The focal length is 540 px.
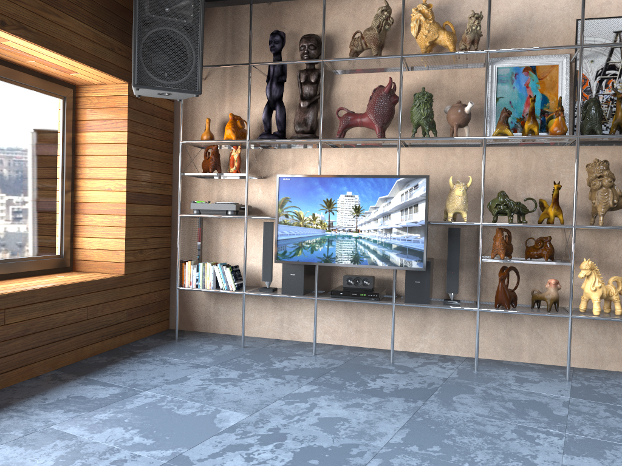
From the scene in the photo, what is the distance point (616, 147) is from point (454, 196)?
118 centimetres

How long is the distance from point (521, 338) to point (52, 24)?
3726mm

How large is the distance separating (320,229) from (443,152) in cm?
111

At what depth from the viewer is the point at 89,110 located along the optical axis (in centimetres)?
407

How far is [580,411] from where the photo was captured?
2878mm

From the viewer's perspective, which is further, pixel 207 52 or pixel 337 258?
pixel 207 52

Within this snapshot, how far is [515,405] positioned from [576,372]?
0.97m

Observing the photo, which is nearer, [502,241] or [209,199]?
[502,241]

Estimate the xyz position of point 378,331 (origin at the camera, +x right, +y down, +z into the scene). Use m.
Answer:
(0.52, 0.77, 4.16)

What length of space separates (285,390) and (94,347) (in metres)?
1.49

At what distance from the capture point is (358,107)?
4175mm

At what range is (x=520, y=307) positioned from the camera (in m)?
3.87

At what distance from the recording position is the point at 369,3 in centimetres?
414

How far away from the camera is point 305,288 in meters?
3.99

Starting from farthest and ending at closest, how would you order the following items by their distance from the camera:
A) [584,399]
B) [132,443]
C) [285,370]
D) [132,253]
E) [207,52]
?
[207,52]
[132,253]
[285,370]
[584,399]
[132,443]

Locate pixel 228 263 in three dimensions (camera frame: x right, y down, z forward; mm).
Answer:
(-687, 260, 4495)

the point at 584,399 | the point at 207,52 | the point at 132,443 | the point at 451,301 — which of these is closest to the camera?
the point at 132,443

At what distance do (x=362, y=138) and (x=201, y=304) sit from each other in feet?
6.46

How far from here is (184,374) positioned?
3.35m

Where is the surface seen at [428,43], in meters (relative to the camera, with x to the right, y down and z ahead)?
(0.83, -1.33, 3.80)

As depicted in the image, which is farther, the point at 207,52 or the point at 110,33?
the point at 207,52

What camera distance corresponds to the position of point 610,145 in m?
3.70

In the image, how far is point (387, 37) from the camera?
13.5 ft
